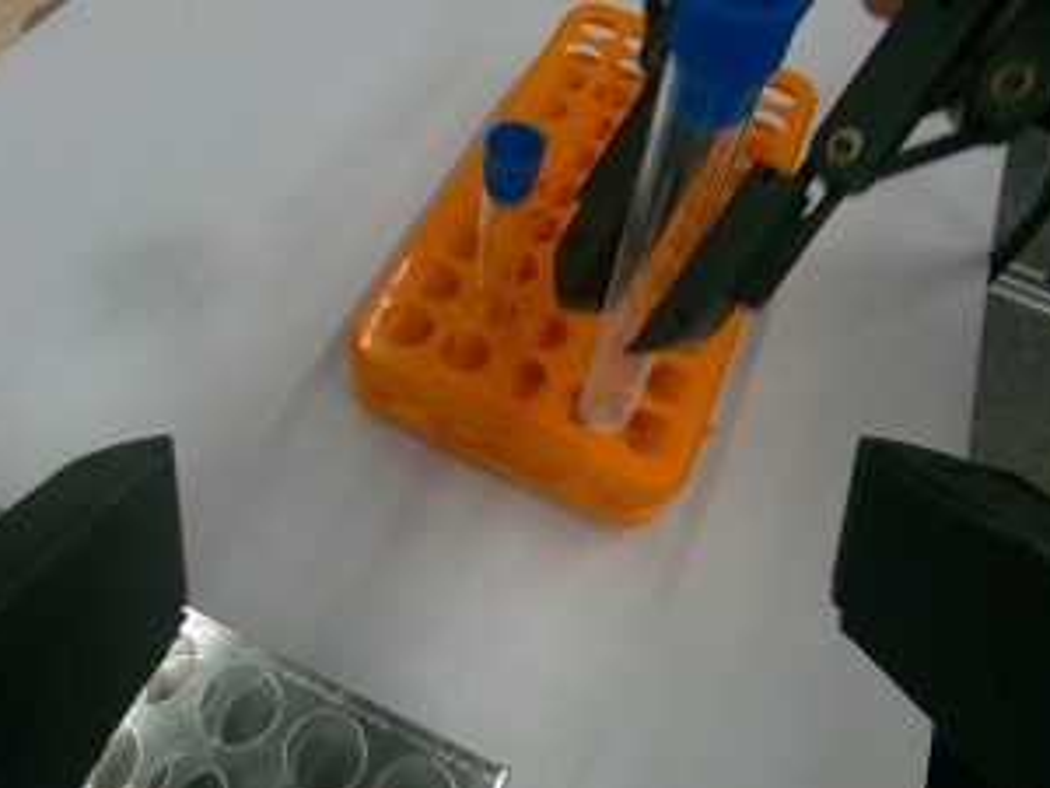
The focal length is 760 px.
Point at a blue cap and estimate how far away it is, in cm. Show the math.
Position in the image: (516, 141)
Opposite edges: (514, 124), (514, 201)
Size in the image = 201 − 124 = 77 px
True size ≈ 2.0 cm
Depth = focal length × true size ÷ size in the image = 760 × 2.0 ÷ 77 = 19.7 cm
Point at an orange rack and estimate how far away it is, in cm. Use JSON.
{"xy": [484, 394], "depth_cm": 25.6}
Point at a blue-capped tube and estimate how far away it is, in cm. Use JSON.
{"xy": [733, 33], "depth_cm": 9.5}
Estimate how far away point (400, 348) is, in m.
0.262
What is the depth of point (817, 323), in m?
0.346
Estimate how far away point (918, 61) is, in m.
0.115
